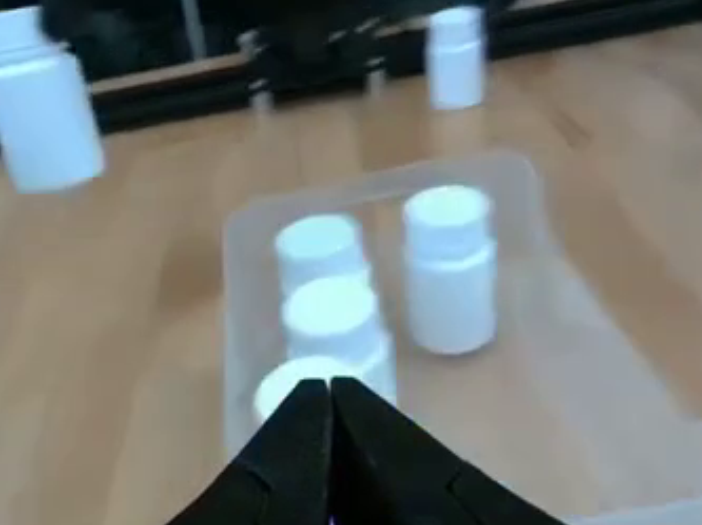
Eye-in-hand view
Is the bottle seen at (34,89) down or up from the cap seen at (445,211), going by the image?
up
Toward which side of the frame must the bottle seen at (34,89) be moved to get to the cap seen at (445,211)? Say left or right.
right
Is the cap seen at (445,211) wider than 70 mm in width?
Nope
